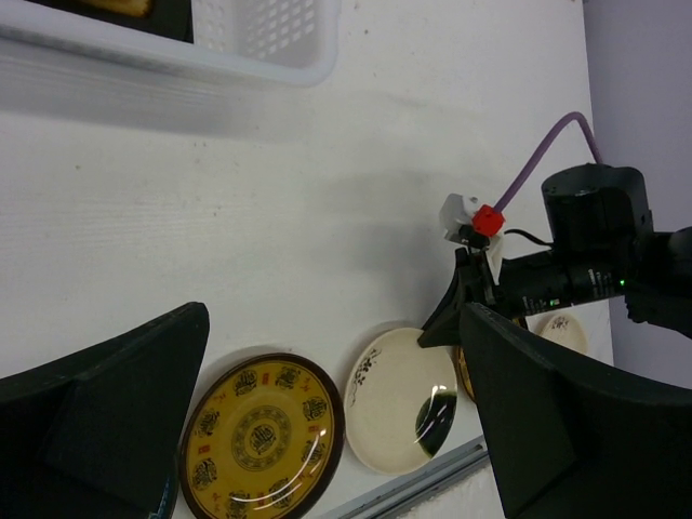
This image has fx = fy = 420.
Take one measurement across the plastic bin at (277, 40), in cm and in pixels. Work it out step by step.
Physical size ~ 20.5 cm
Opposite edges: (34, 43), (335, 43)
Apparent size = 335 - 34 = 301 px
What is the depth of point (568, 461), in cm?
7.7
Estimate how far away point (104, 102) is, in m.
0.31
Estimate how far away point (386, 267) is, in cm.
46.0
